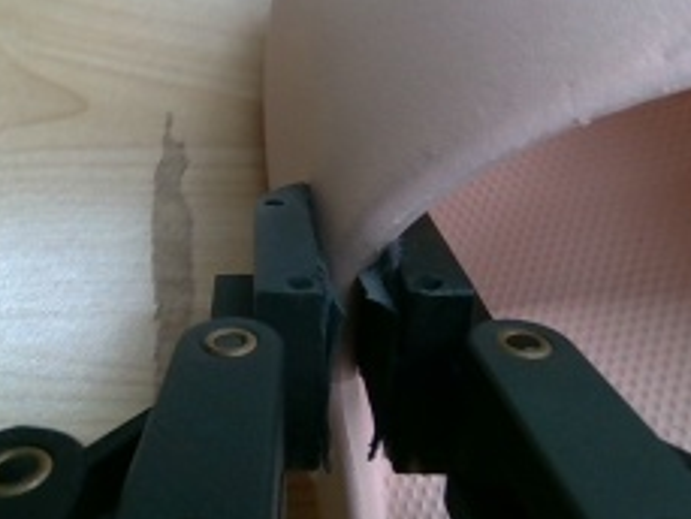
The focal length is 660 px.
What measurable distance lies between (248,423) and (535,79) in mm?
53

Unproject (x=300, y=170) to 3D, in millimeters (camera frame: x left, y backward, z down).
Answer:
(8, -109, -15)

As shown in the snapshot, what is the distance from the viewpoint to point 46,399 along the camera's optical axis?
0.124 metres

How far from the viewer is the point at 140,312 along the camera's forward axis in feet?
0.449

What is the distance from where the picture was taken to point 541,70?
8.2 cm

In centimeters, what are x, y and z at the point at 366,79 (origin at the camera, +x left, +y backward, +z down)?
(-0.3, -9.4, -2.6)

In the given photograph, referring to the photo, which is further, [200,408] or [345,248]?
[345,248]

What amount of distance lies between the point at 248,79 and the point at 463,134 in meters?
0.094

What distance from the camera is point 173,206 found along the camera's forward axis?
0.480 ft

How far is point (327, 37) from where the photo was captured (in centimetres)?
10.5

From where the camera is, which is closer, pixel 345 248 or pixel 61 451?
pixel 61 451

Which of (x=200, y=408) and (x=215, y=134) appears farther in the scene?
(x=215, y=134)

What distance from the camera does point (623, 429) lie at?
0.064m

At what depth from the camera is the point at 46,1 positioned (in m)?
0.143

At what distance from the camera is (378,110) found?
3.61 inches

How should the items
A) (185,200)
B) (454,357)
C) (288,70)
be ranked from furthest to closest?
(185,200) > (288,70) > (454,357)

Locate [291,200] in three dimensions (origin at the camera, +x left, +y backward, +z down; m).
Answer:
(0.008, -0.099, -0.009)

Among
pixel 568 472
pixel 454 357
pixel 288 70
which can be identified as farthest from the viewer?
pixel 288 70

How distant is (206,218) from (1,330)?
0.165 feet

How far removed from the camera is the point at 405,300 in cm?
8.1

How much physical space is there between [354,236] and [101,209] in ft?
0.237

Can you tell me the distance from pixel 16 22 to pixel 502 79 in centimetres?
11.3
